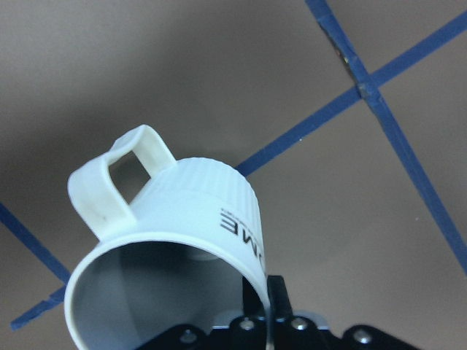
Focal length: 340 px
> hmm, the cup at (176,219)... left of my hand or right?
left
